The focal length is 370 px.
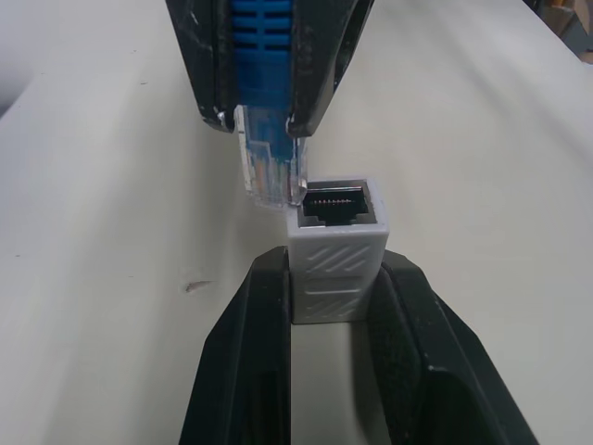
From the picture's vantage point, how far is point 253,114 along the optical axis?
2.62 inches

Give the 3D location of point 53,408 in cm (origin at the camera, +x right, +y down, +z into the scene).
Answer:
(-5.5, 4.2, 8.1)

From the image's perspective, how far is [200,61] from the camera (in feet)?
0.193

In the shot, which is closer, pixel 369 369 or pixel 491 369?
pixel 491 369

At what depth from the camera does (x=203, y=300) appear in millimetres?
97

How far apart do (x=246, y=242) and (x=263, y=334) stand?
0.048m

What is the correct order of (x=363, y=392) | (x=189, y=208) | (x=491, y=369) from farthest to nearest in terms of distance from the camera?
(x=189, y=208)
(x=363, y=392)
(x=491, y=369)

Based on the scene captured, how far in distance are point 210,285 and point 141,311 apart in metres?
0.019

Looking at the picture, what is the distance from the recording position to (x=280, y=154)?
0.227 feet

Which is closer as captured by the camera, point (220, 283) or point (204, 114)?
point (204, 114)

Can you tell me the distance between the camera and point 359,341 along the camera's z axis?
91 mm

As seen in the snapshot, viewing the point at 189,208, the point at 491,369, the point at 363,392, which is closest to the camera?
the point at 491,369

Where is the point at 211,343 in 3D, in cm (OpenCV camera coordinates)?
(-1.5, 2.1, 6.4)

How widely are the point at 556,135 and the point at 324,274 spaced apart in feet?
0.427

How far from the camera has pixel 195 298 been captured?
0.097 metres

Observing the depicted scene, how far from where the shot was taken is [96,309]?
0.096m

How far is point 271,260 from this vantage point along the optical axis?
0.083 metres

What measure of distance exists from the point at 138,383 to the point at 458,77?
0.602 ft

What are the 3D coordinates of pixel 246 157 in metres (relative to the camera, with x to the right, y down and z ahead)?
(-0.010, -0.013, 0.071)

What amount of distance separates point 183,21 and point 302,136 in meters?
0.026

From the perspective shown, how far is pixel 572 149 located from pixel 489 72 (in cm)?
6.0

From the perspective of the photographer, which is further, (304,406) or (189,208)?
(189,208)

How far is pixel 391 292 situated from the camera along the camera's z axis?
0.073m
